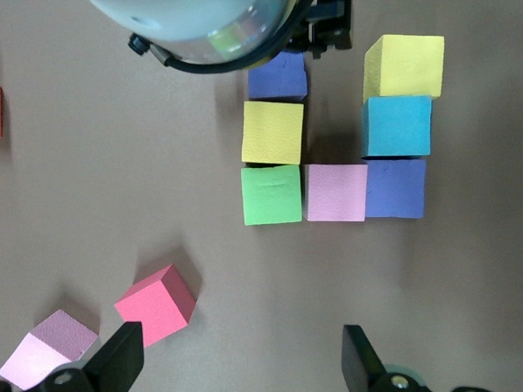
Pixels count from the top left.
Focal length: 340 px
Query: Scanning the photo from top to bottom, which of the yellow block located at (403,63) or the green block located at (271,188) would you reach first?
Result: the yellow block
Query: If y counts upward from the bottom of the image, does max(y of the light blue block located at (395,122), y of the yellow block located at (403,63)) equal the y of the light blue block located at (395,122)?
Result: no
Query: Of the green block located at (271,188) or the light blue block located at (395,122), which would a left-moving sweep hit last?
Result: the green block
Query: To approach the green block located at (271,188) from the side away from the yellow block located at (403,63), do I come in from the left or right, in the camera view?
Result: left
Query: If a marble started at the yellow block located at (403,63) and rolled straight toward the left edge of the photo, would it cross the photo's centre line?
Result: yes
